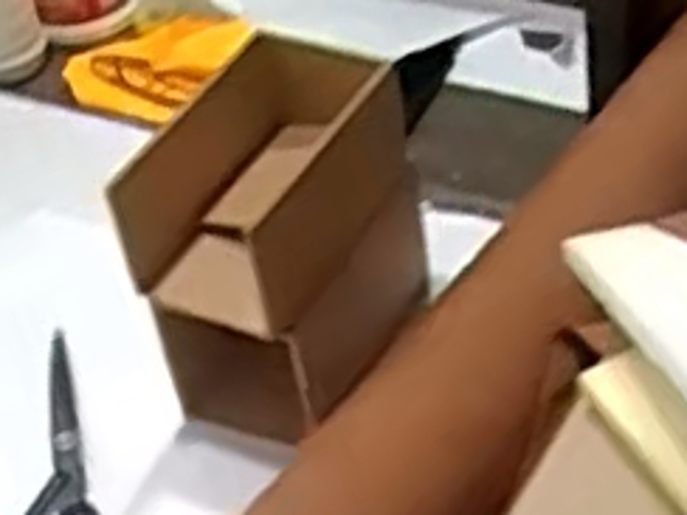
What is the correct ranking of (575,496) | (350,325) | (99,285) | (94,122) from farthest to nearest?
(94,122)
(99,285)
(350,325)
(575,496)

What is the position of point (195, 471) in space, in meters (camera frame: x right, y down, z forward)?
(-0.100, 0.144, 1.089)

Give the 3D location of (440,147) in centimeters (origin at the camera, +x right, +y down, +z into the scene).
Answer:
(8.0, -9.0, 130.0)

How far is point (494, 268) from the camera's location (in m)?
1.000

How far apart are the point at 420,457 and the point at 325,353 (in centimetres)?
12.9

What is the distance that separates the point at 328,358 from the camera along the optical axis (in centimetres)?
106.3

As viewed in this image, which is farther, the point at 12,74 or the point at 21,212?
the point at 12,74

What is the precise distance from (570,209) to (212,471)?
298 millimetres

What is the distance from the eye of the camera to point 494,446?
0.963 m

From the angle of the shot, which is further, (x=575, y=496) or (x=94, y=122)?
(x=94, y=122)

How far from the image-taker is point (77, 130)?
4.496ft

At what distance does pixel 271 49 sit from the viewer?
1.040 m

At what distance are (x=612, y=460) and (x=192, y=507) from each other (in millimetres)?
335

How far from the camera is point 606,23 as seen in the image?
1.189 meters

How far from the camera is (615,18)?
122.4cm

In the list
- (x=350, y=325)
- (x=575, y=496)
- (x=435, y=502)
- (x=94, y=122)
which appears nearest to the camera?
(x=575, y=496)

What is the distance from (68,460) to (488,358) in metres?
0.304

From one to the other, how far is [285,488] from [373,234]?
0.203 metres

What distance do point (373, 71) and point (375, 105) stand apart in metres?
0.022

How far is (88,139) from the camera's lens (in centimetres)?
136.0

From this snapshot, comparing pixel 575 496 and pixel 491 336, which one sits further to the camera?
pixel 491 336

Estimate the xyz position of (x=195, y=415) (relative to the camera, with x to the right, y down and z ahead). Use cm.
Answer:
(-10.1, 10.8, 110.5)

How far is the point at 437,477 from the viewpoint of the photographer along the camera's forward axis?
0.956 metres
